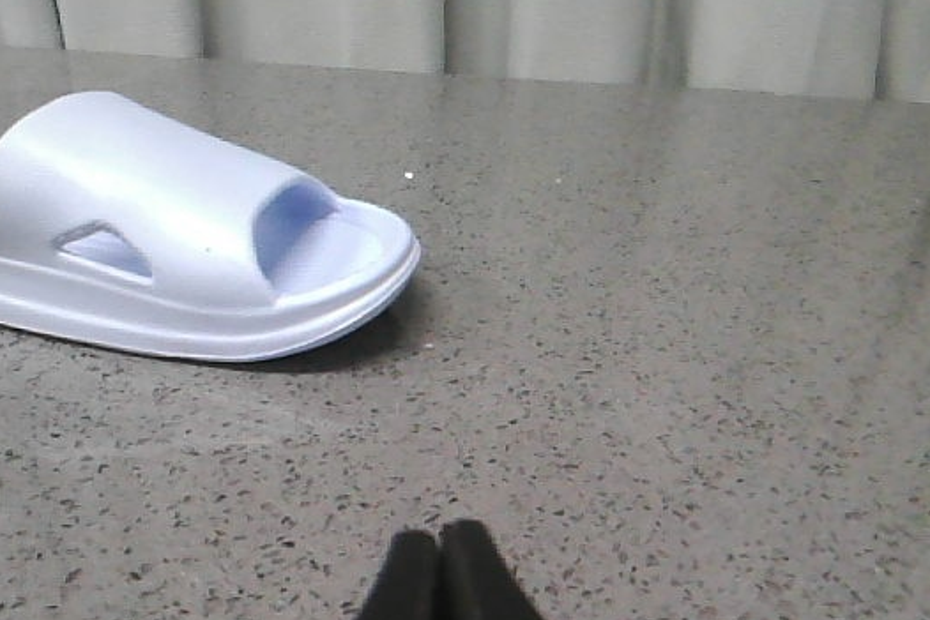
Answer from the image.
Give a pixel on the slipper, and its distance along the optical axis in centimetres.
(x=154, y=232), 25.9 cm

